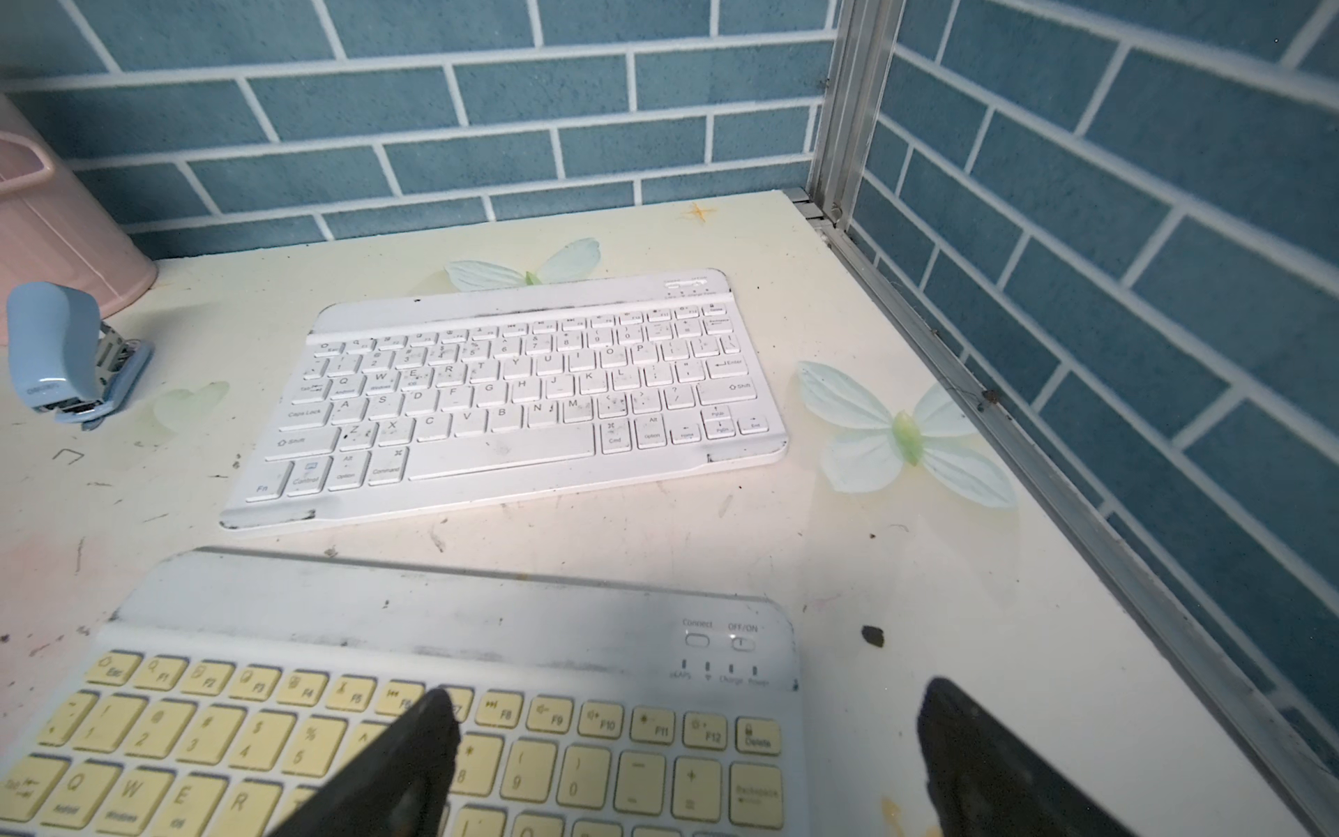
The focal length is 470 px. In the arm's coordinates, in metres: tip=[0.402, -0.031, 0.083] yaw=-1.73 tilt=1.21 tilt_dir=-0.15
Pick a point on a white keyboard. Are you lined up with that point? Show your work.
White keyboard: pixel (481, 396)
Where the gripper would land if it went straight down: (678, 769)
Offset right in the image ≈ -0.103 m
Offset up in the image ≈ 0.150 m
Image right, in the arm's axes = (cos(yaw), sin(yaw)) = (cos(-1.73), sin(-1.73)) = (-0.159, -0.987)
Image up, in the arm's axes = (-sin(yaw), cos(yaw)) = (0.987, -0.159)
Move = offset right · image right + offset up · image up = -0.103 · (-0.159, -0.987) + 0.150 · (0.987, -0.159) = (0.164, 0.078) m
Goal = tip + move = (0.402, -0.031) + (0.164, 0.078) = (0.566, 0.047) m
Length of the move = √(0.164² + 0.078²) = 0.182 m
Lined up (within 0.02 m)? 0.182 ≥ 0.02, so no
